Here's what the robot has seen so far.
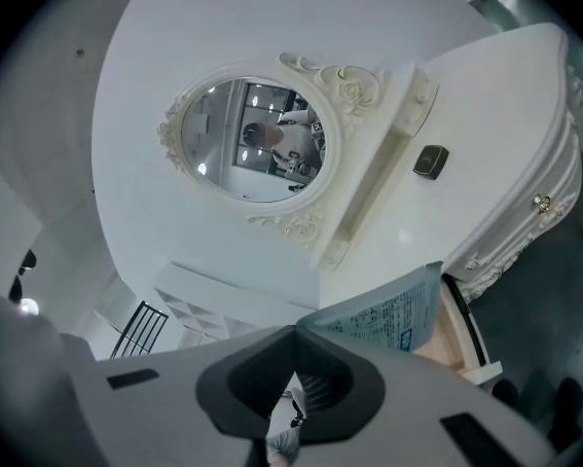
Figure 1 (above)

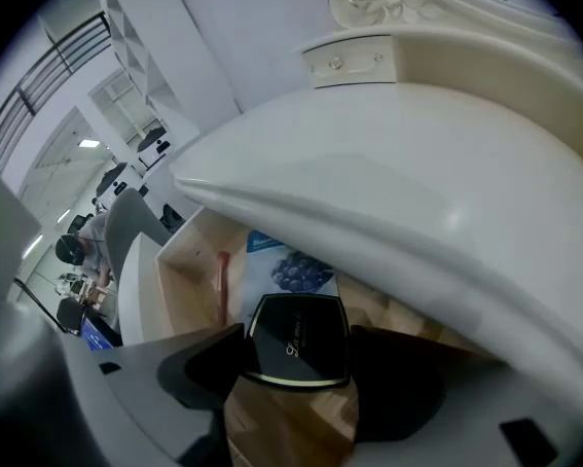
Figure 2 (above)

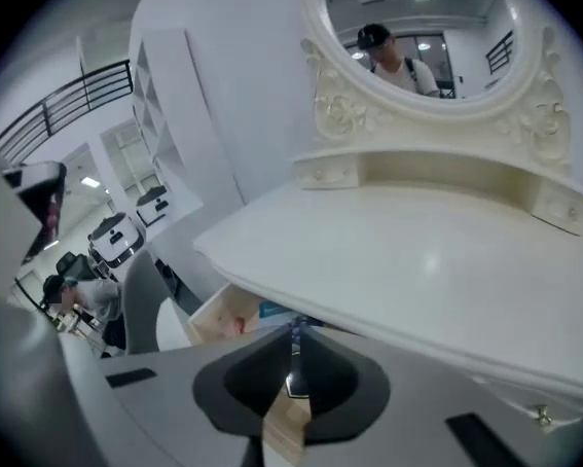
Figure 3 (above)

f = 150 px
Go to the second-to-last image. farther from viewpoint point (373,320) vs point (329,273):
point (329,273)
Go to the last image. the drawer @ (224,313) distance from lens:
26.7 cm
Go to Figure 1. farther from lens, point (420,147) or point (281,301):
point (281,301)
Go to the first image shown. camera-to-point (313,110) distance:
43.1 cm
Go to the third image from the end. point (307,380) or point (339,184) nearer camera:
point (307,380)
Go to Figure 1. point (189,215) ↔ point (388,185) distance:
93.9 cm
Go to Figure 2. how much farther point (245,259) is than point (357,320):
9.5 cm
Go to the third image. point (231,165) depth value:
87.7 cm
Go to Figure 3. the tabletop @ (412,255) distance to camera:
13.8 cm
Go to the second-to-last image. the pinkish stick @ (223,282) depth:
21.0 cm
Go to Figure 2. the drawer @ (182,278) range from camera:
20.6 cm
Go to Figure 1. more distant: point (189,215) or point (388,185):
point (189,215)
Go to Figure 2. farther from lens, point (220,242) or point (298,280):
point (220,242)
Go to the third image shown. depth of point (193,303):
126.3 cm
